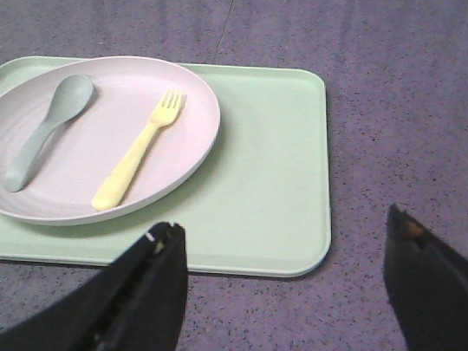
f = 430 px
### whats the distance to the plate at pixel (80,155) from the gripper fingers
Use millimetres. Reply in plain English.
About 347 millimeters from the plate.

### left shift needed to align gripper with the tray at pixel (251,210)? Answer yes or no.
yes

### Q: lateral offset of the fork from the end effector's fingertips. Use millimetres. Reply in plain English.
Best guess: 145 millimeters to the left.

### Estimate how much forward motion is left before the fingertips draw level with the tray at pixel (251,210). Use millimetres. Reply in plain English.
Looks like 216 millimeters.

